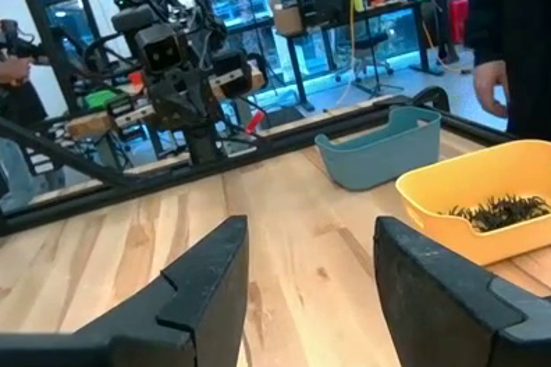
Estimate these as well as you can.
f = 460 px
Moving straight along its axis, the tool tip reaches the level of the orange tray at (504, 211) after 11in.
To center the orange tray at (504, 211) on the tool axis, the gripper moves 8in right and 5in down.
